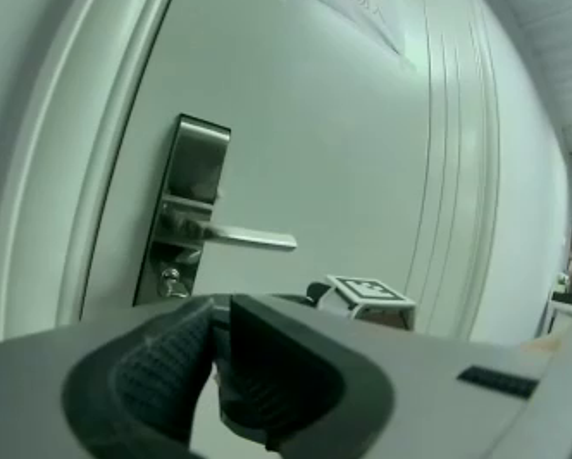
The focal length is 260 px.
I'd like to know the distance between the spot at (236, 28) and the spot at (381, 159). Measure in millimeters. ~328 millimeters
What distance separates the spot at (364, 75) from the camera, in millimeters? ~416 millimeters
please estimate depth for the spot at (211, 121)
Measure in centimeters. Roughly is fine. ~29 centimeters
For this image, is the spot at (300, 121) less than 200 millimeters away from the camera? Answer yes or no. no
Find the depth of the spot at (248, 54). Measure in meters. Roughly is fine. ~0.30 meters
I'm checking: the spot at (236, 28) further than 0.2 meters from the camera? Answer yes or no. yes
